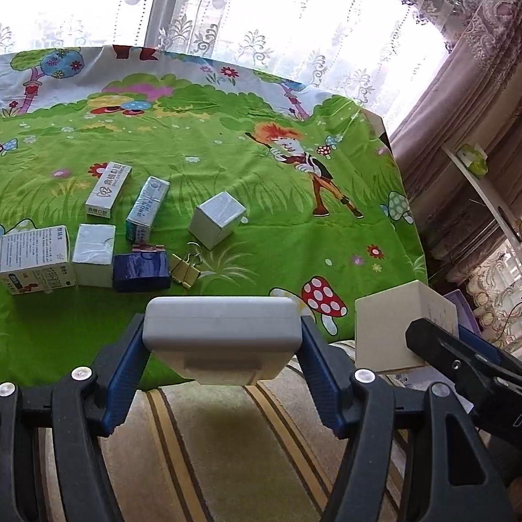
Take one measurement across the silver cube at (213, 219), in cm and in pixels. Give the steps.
Actual span ≈ 6.0 cm
Endpoints: (195, 238), (235, 198)
Span in pixels = √((235 − 195)² + (238 − 198)²) = 57 px
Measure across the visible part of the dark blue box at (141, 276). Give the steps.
Actual span ≈ 3.6 cm
Endpoints: (141, 251), (142, 291)
Span in pixels = √((142 − 141)² + (291 − 251)²) = 40 px
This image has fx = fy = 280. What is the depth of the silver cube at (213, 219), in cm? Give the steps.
Depth = focal length × actual span / span in pixels = 280 × 6.0 / 57 = 29.5 cm
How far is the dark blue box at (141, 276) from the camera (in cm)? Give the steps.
Depth = focal length × actual span / span in pixels = 280 × 3.6 / 40 = 25.2 cm
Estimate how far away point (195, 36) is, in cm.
53.3
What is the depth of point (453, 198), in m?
1.231
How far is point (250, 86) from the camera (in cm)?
58.2
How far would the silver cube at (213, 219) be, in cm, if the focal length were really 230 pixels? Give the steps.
Depth = focal length × actual span / span in pixels = 230 × 6.0 / 57 = 24.2 cm
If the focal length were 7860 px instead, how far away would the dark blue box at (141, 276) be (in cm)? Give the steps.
Depth = focal length × actual span / span in pixels = 7860 × 3.6 / 40 = 707.4 cm
